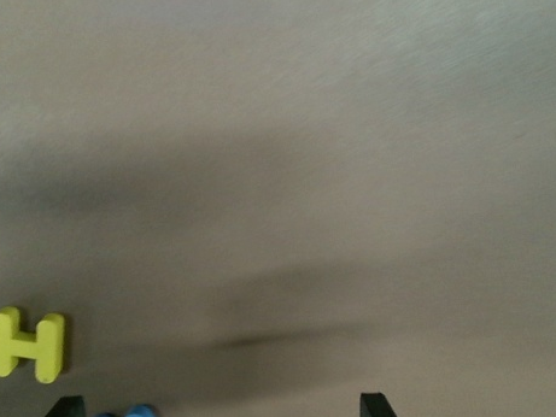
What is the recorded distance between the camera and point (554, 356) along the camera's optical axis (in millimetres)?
215

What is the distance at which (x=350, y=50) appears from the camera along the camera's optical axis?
7.35 inches

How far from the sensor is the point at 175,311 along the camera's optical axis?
20.6 cm

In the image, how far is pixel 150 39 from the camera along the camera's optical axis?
18.4cm

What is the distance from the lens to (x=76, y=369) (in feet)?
0.692

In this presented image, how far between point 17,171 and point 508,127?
0.204m

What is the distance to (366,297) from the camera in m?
0.207

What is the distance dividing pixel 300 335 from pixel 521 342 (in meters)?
0.100

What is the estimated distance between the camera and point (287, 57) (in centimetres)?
18.6

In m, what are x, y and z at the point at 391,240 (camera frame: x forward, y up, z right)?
(0.202, -0.014, 0.048)

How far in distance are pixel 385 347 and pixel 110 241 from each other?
132 mm

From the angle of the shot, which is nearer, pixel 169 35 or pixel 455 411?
pixel 169 35

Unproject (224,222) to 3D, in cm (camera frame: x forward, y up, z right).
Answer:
(19.9, -0.6, -2.3)

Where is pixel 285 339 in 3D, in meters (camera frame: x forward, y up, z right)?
(0.210, -0.060, 0.003)

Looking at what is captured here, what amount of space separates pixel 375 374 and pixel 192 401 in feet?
0.286

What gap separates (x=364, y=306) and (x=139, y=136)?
122 mm

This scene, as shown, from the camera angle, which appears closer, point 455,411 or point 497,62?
point 497,62

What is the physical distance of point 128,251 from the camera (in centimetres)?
20.0

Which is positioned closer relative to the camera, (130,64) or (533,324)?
(130,64)

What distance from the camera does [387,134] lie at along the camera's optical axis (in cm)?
19.3

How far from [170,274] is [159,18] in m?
0.105
